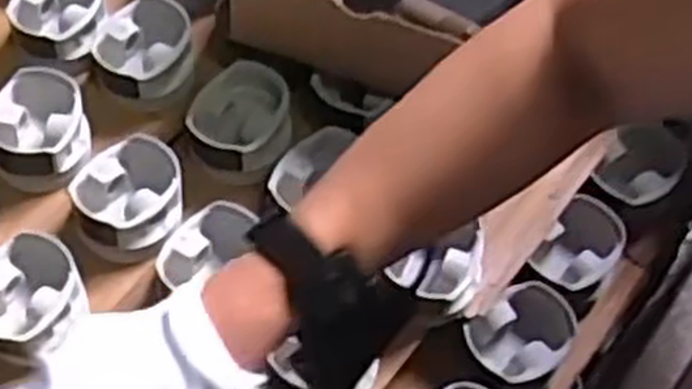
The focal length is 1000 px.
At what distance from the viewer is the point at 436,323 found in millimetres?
672

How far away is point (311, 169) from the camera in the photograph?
0.69m

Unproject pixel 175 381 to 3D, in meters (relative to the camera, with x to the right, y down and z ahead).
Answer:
(-0.081, 0.088, 0.462)

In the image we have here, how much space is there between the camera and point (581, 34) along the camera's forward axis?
17.06 inches

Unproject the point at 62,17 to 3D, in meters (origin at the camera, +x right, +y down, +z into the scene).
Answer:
(-0.216, -0.135, 0.743)

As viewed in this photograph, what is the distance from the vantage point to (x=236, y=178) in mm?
718

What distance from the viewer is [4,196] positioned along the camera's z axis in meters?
0.70

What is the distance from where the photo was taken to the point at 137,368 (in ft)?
1.53

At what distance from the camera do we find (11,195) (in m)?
0.70

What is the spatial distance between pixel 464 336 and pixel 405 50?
198mm

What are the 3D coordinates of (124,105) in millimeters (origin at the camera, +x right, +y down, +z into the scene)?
(-169, -68, 748)

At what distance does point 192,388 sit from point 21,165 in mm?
286

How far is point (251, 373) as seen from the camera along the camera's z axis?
470 millimetres

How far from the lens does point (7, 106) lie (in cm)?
69.9
